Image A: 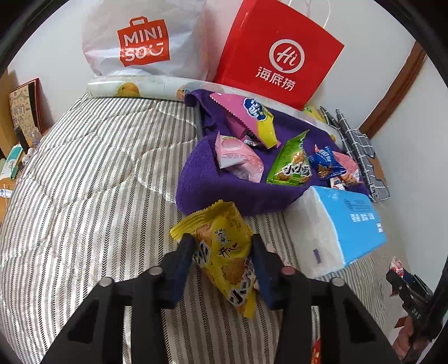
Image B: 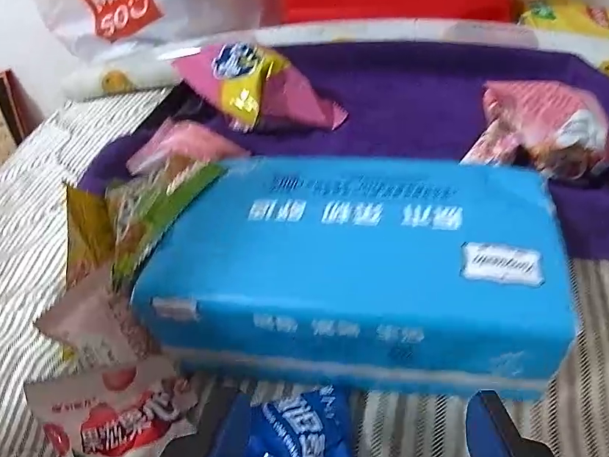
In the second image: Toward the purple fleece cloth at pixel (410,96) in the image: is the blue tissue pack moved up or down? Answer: Up.
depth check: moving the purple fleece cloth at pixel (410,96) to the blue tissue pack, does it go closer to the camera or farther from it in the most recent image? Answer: Closer.
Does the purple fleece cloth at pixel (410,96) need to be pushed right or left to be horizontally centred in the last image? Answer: Left.
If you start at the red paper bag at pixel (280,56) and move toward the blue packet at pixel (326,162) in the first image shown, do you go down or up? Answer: Down.
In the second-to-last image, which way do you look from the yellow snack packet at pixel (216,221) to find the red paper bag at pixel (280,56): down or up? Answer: Up.
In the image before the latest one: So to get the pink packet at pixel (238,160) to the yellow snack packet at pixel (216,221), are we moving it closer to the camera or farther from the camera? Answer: Closer.
